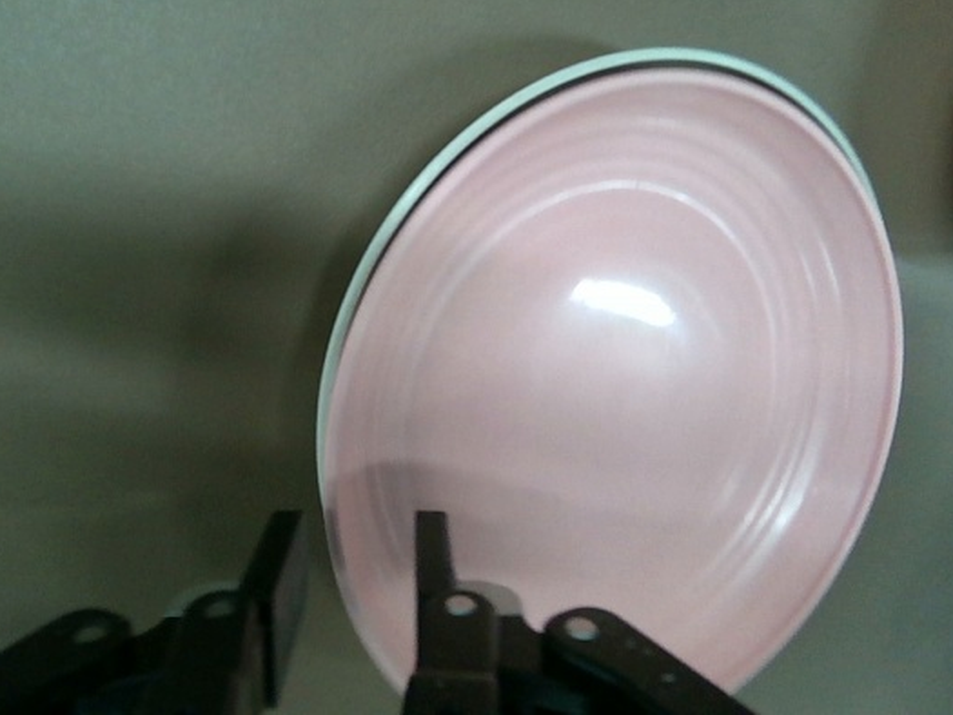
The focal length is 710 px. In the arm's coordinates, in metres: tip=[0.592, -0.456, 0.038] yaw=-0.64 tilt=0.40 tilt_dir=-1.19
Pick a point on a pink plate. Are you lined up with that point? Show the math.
Pink plate: at (618, 347)
Going straight down, the gripper lands at: (333, 500)
Error right in the picture ≈ 0.091 m
Error up in the picture ≈ 0.027 m
Picture right, in the arm's axes = (cos(yaw), sin(yaw)) = (cos(-0.64), sin(-0.64)) = (0.802, -0.597)
Picture up, in the arm's axes = (-sin(yaw), cos(yaw)) = (0.597, 0.802)
Move = error right * picture right + error up * picture up = 0.091 * (0.802, -0.597) + 0.027 * (0.597, 0.802) = (0.089, -0.033) m
Goal = tip + move = (0.592, -0.456) + (0.089, -0.033) = (0.681, -0.489) m
Length of the move = sqrt(0.089^2 + (-0.033)^2) = 0.095 m
Lined up (within 0.02 m)? 0.095 >= 0.02, so no
